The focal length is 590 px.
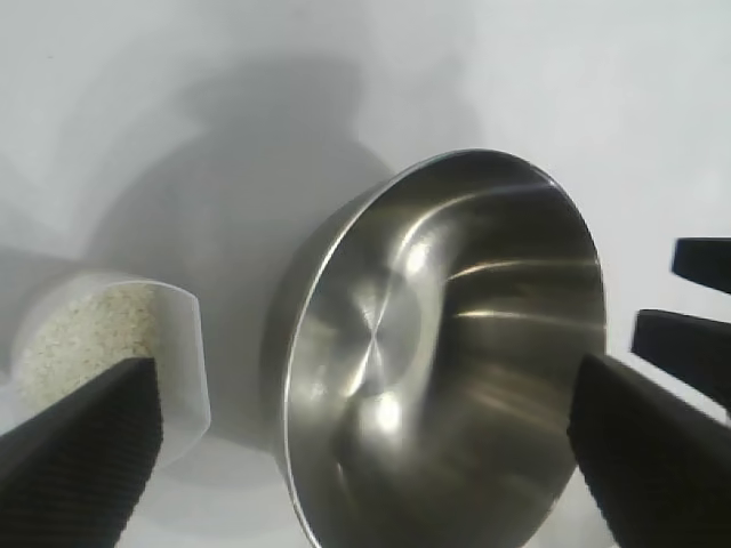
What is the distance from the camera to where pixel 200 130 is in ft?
0.981

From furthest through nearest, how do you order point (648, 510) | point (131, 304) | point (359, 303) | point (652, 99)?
1. point (652, 99)
2. point (359, 303)
3. point (131, 304)
4. point (648, 510)

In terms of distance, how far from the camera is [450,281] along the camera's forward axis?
0.352 m

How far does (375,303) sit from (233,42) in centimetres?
16.2

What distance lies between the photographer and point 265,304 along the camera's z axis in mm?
333

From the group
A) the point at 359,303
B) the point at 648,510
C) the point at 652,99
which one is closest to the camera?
the point at 648,510

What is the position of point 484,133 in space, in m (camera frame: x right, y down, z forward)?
(0.077, -0.087, 0.404)

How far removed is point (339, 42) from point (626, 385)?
0.945ft

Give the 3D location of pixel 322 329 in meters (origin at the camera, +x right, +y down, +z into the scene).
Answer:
(-0.028, 0.039, 0.333)

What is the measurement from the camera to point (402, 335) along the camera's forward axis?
0.355 meters

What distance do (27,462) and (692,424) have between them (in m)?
0.095

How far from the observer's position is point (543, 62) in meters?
0.424

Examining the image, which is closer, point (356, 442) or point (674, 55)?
point (356, 442)

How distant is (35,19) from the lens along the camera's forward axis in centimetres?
25.6

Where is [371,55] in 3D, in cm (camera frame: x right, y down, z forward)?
(0.0, -12.2, 35.3)

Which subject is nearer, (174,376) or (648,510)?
(648,510)

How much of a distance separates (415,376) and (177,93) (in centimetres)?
20.7

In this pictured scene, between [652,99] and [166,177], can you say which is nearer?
[166,177]

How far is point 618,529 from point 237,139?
0.847ft

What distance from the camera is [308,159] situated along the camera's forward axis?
1.093ft

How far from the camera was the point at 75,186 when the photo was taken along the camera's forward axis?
0.271 meters

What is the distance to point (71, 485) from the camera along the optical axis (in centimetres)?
8.9
